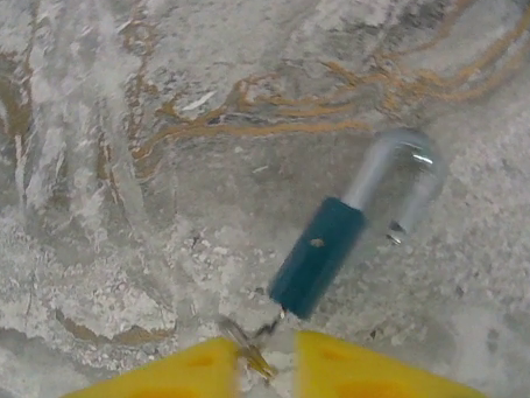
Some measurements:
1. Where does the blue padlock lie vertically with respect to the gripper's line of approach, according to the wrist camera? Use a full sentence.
The up/down offset of the blue padlock from the tool axis, in the gripper frame, is 0.011 meters up.
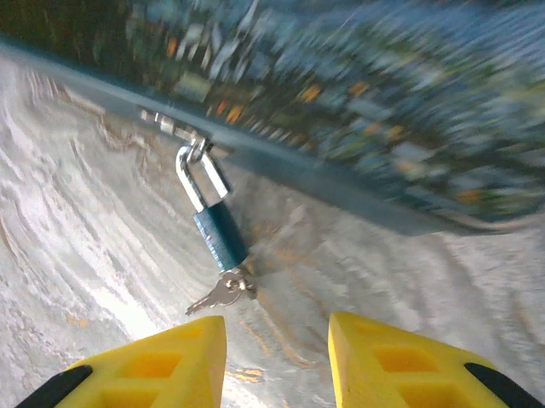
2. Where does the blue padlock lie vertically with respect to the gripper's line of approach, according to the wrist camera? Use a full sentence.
The up/down offset of the blue padlock from the tool axis, in the gripper frame, is 0.009 meters up.
